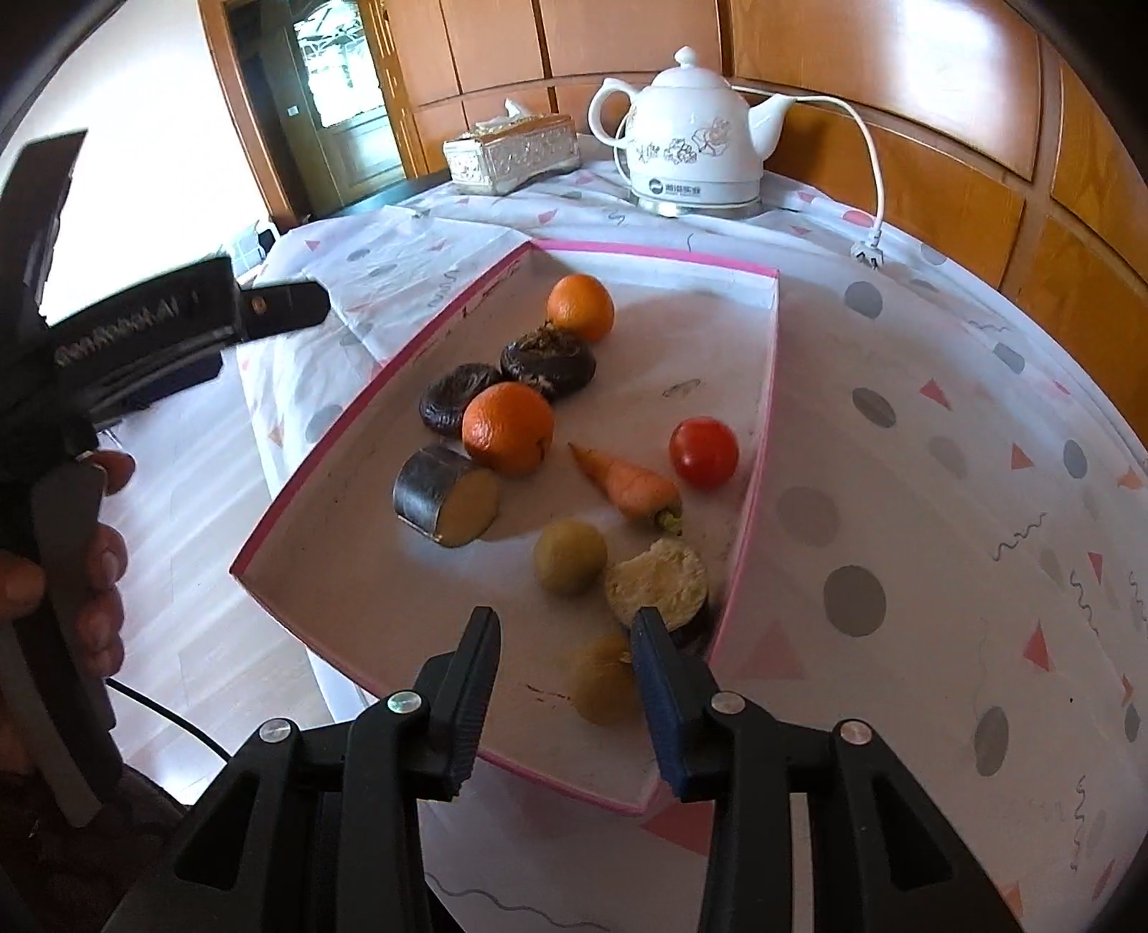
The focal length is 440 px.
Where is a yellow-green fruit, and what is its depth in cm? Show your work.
Location: (572, 549)
Opposite edges: (552, 592), (585, 523)
Span in pixels = √((585 - 552)² + (592 - 523)²) = 76 px
Physical span ≈ 2.6 cm
Distance from the camera = focal length · physical span / span in pixels = 440 · 2.6 / 76 = 15.1 cm
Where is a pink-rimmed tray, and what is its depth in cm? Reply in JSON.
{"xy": [364, 591], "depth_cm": 17.2}
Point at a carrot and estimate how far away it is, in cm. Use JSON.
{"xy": [636, 490], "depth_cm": 16.3}
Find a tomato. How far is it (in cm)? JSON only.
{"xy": [703, 448], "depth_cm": 16.6}
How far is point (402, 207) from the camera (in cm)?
53.5
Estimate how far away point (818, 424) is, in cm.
19.6
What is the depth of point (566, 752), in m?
0.128
